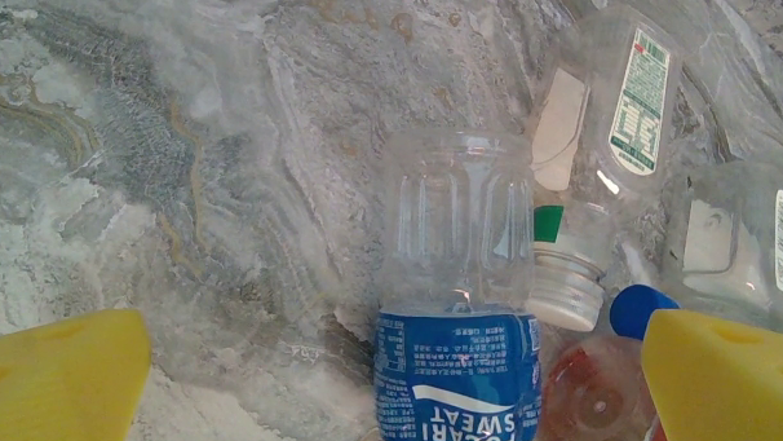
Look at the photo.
<question>Judging by the picture, is the green-and-white label at pixel (640, 96) right of the gripper or left of it?</question>
<answer>right</answer>
<question>Going from the green-and-white label at pixel (640, 96) to the white-capped bottle at pixel (563, 290), what are the camera-frame left/right, up/down and forward/back distances? Roughly is fine.</question>
<answer>left by 2 inches, then down by 3 inches, then back by 1 inch</answer>
